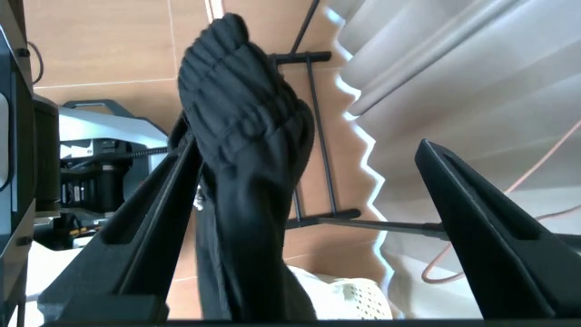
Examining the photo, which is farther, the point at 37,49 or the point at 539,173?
the point at 37,49

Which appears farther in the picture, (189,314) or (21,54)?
(189,314)

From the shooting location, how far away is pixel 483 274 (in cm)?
11.0

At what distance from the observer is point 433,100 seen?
869mm

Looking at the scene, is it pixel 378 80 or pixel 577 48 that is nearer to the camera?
pixel 577 48

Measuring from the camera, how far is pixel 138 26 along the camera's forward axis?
3.942 feet

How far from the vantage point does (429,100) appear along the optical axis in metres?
0.886

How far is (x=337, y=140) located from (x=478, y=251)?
1200mm

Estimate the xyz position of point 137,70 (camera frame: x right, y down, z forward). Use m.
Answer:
(-0.612, -0.384, 1.181)

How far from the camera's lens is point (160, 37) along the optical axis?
121.0cm

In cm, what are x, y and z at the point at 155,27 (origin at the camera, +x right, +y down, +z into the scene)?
(-55.4, -57.3, 121.3)

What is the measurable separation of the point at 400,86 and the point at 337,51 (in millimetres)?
449

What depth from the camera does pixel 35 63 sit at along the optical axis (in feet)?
3.670

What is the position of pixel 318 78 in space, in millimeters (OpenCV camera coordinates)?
(133, -387, 1312)

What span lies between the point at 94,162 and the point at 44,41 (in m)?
0.629

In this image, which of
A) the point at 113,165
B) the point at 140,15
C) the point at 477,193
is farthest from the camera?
the point at 140,15

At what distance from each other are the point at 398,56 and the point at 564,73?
516 mm

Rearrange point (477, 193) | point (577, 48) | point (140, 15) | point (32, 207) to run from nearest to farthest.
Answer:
point (477, 193) < point (32, 207) < point (577, 48) < point (140, 15)

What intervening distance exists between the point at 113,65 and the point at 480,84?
127.2cm

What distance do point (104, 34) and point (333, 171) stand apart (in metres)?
1.097

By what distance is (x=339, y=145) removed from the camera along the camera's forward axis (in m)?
1.290

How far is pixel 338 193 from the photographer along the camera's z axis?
49.60 inches

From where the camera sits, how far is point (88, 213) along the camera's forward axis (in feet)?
2.888
